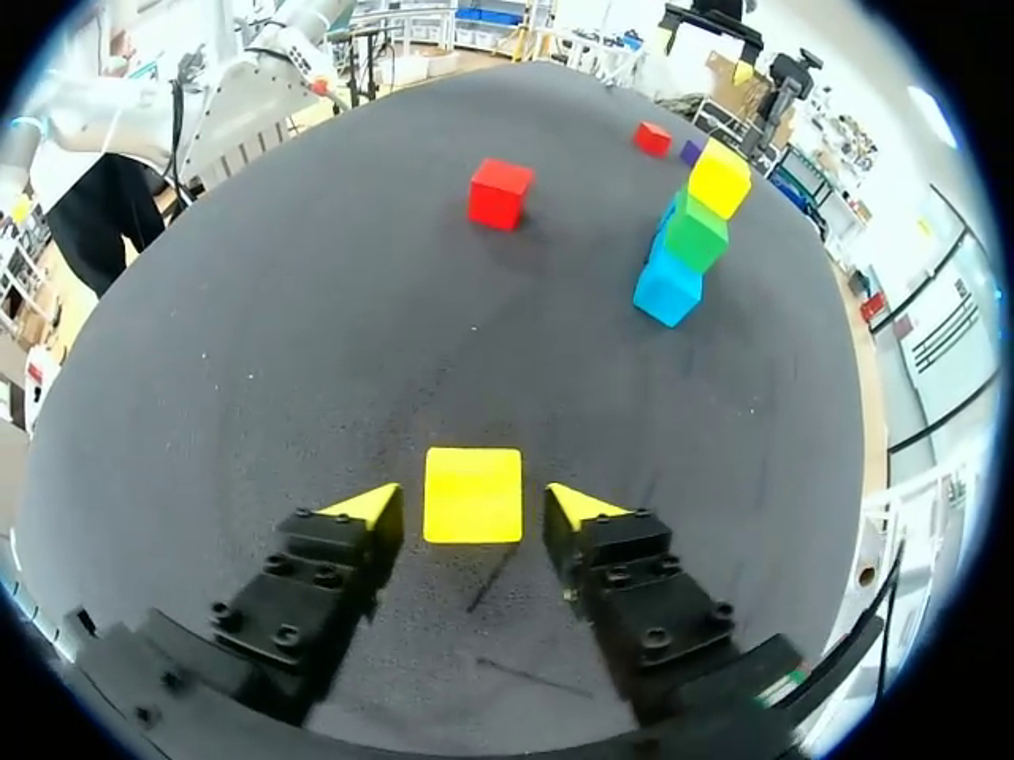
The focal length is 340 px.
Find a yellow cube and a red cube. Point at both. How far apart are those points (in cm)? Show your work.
Yellow cube: at (472, 483), depth: about 9.7 cm
Red cube: at (501, 182), depth: about 16.5 cm
Offset in the image plane: about 13.8 cm
Depth offset = 16.5 - 9.7 = 6.8 cm
Straight-line distance = sqrt(offset in the image plane^2 + depth offset^2) = sqrt(13.8^2 + 6.8^2) = 15.4 cm
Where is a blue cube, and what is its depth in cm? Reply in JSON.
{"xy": [670, 288], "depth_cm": 15.7}
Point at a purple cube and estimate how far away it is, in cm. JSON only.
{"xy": [691, 151], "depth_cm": 29.5}
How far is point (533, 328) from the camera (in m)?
0.158
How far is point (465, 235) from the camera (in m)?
0.181
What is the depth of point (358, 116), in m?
0.252
